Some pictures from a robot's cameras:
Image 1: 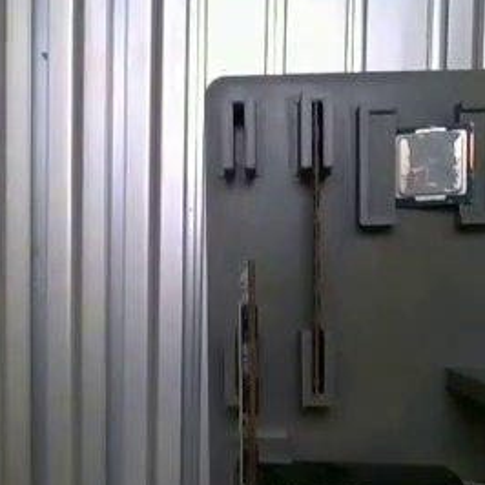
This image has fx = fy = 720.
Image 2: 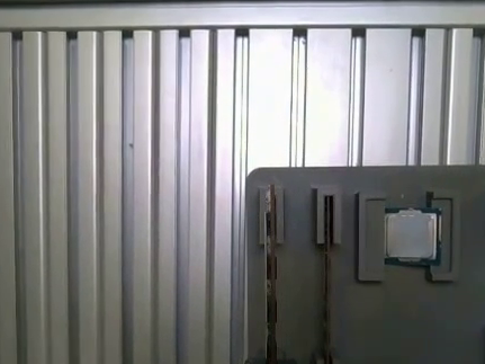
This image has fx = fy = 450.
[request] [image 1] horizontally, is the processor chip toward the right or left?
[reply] Right.
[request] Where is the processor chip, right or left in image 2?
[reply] Right.
